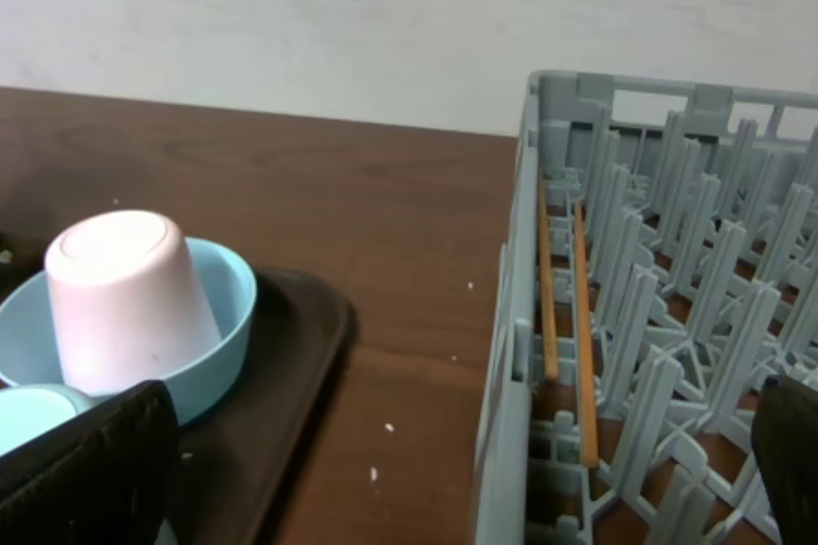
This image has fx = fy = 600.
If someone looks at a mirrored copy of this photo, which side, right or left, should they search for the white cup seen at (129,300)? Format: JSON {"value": "right"}
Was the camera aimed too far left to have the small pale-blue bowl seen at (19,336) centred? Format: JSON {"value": "no"}
